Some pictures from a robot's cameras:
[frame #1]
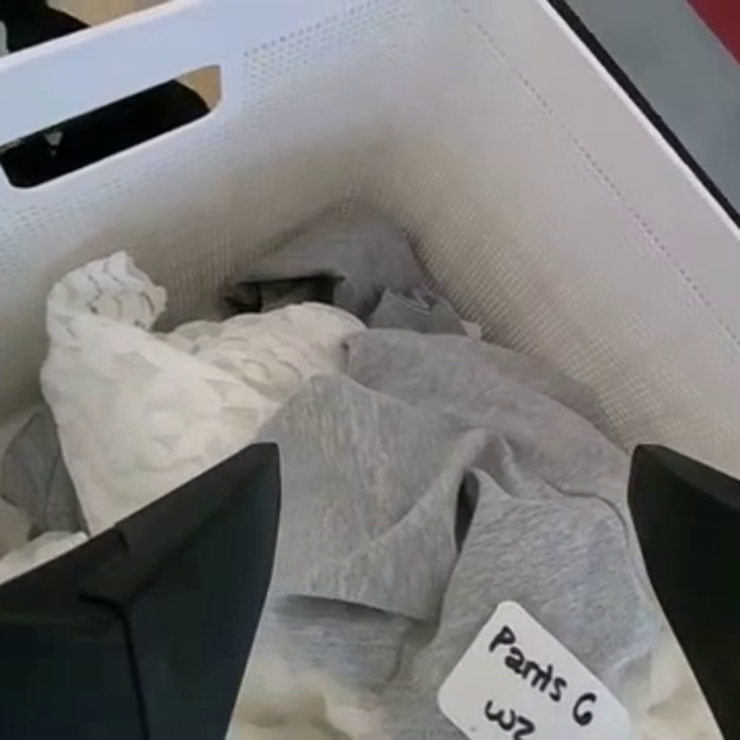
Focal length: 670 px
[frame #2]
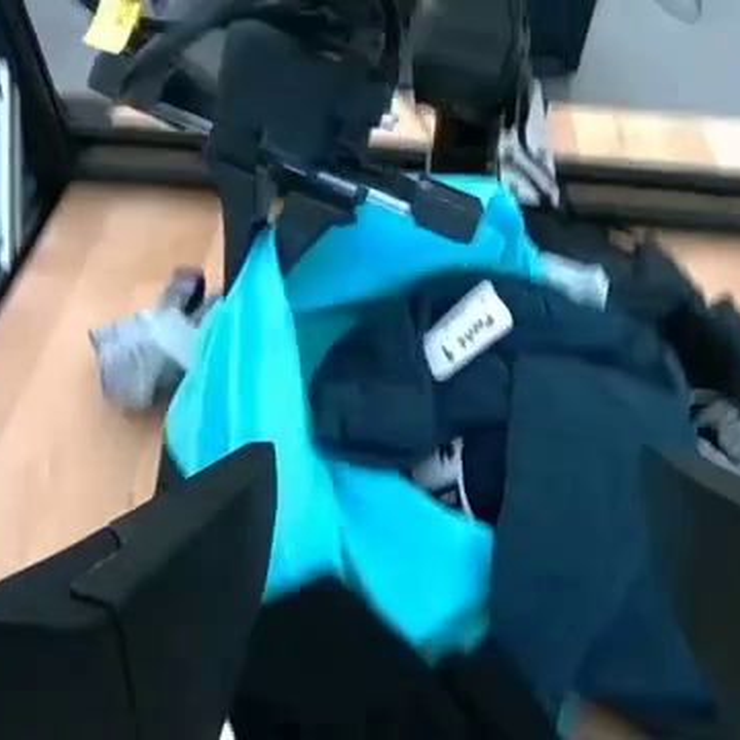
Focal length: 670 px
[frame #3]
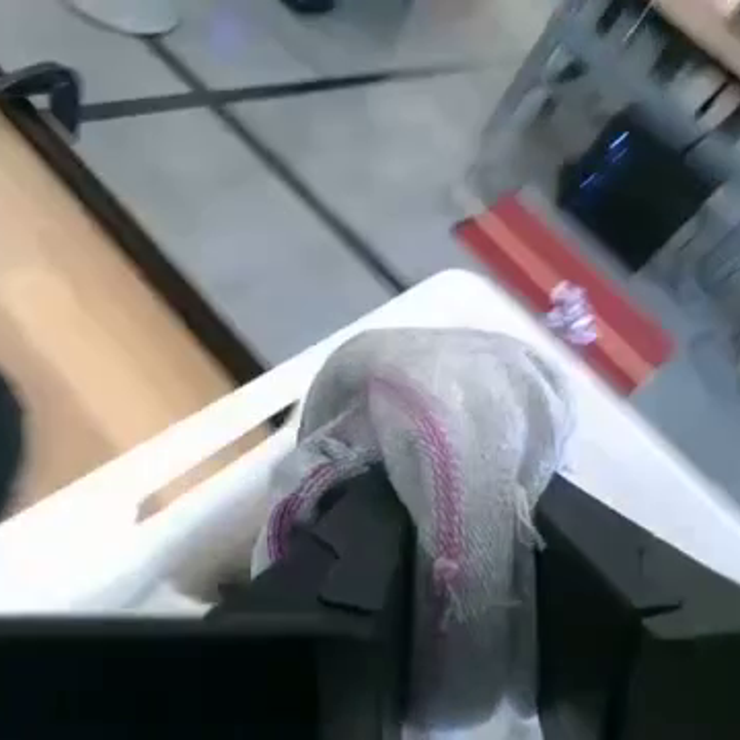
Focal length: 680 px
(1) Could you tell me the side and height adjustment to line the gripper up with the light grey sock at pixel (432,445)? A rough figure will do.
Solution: 6 millimeters left / 18 millimeters up
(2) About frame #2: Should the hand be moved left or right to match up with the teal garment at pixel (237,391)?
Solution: left
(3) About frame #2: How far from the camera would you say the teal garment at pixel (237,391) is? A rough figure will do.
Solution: 316 millimeters
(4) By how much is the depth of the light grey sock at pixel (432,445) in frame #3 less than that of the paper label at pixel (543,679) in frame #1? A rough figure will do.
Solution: 110 millimeters
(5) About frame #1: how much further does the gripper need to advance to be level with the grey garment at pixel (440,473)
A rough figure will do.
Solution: 101 millimeters
